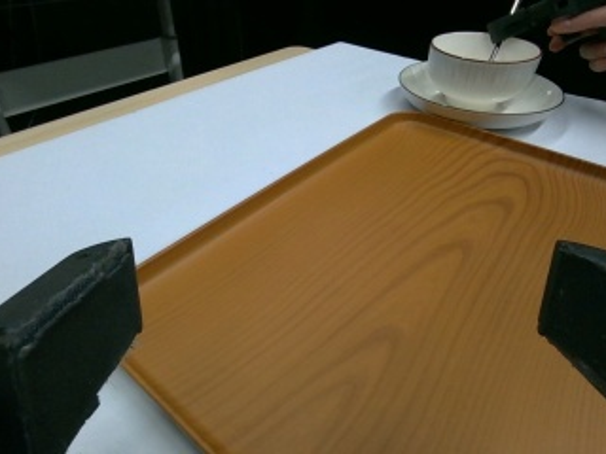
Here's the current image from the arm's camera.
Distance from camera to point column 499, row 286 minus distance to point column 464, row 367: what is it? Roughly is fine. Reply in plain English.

About 45 millimetres further away.

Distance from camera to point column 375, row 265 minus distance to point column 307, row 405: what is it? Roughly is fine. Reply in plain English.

About 76 millimetres further away.

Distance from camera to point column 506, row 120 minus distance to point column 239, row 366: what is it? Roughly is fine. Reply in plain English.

About 199 millimetres further away.

